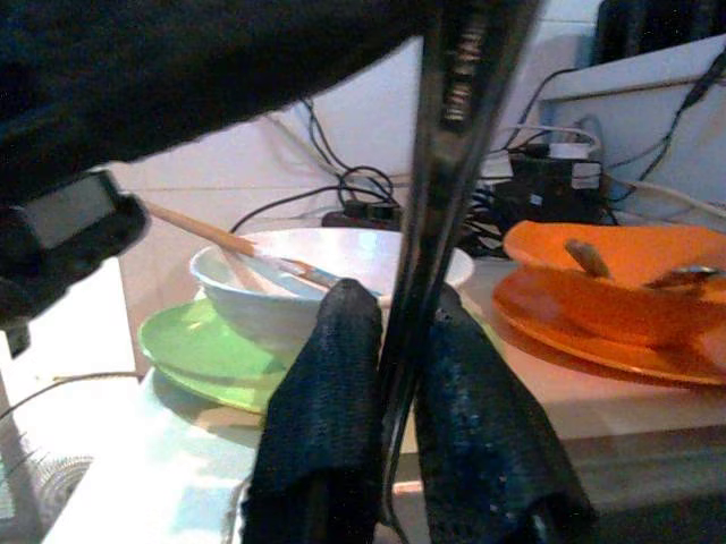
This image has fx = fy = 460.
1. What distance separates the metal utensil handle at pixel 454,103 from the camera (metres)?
0.060
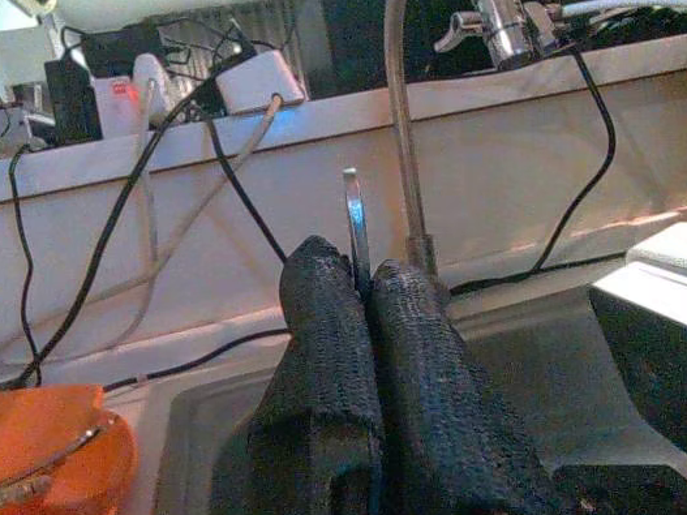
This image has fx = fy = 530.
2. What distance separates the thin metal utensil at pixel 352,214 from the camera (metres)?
0.102
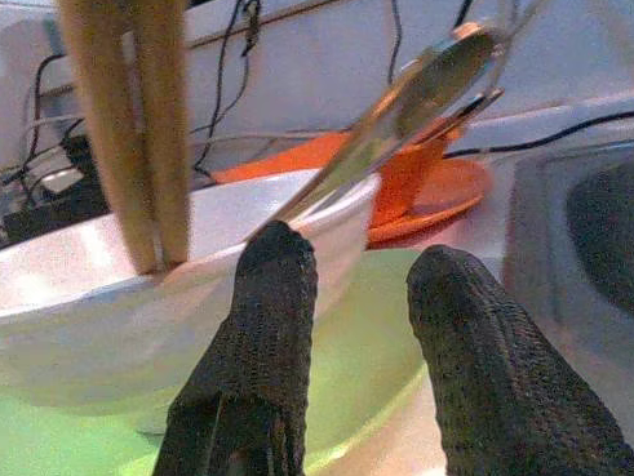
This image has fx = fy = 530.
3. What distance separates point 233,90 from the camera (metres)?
0.626
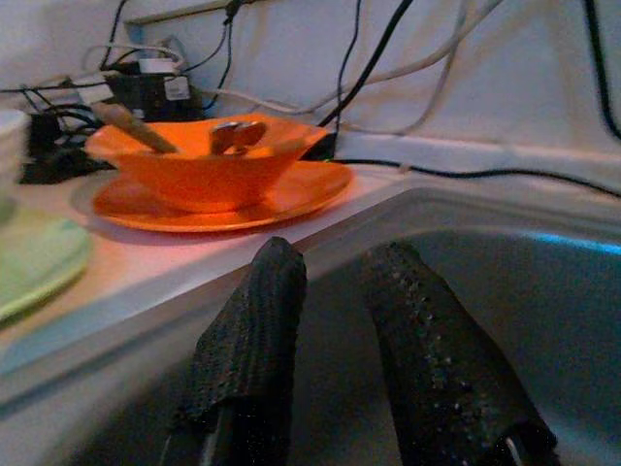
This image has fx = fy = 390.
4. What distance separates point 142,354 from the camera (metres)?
0.164
